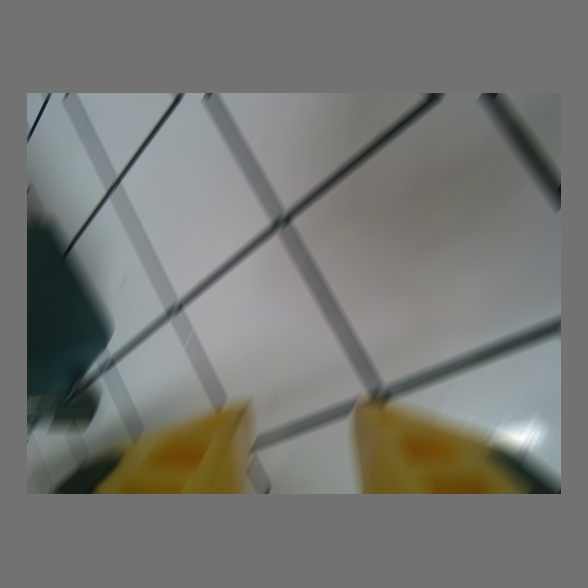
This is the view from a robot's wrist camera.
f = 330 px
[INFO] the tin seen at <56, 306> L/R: left
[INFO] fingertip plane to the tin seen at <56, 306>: 13.8 cm
